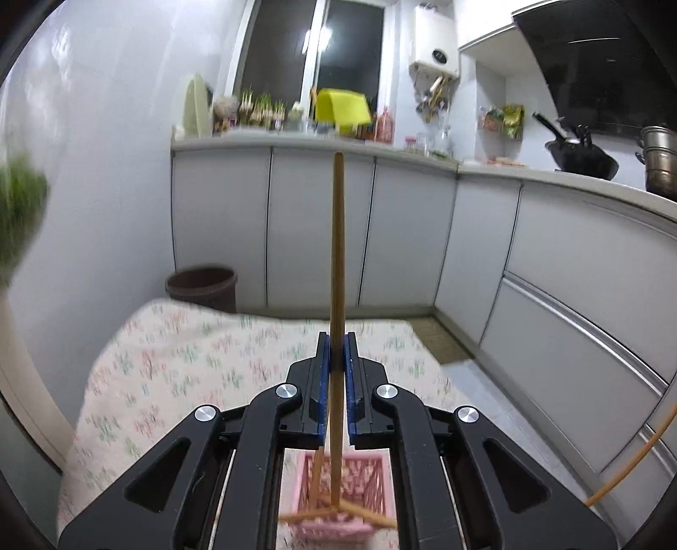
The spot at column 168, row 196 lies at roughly 804 millimetres from the camera.
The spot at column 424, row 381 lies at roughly 411 millimetres from the camera.
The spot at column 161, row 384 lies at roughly 317 millimetres from the camera.
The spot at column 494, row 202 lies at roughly 822 millimetres from the camera.
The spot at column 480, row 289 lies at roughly 916 millimetres from the camera.
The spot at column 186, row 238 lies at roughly 893 millimetres from the camera.
